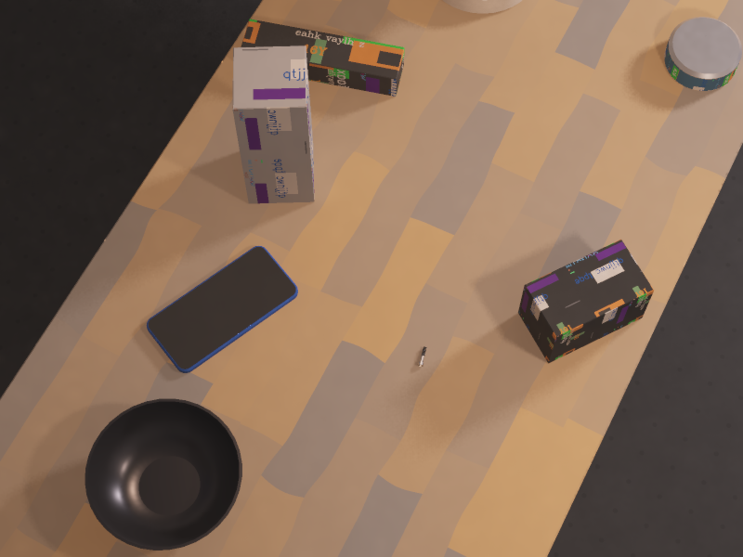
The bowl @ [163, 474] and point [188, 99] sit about 1.04 m from each other.
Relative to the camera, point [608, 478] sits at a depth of 2.15 m.
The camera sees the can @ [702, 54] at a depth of 1.68 m.
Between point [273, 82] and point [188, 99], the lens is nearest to point [273, 82].
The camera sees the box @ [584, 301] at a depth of 1.51 m.
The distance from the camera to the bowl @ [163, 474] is 1.50 m.
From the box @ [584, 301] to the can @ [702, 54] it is 0.37 m.
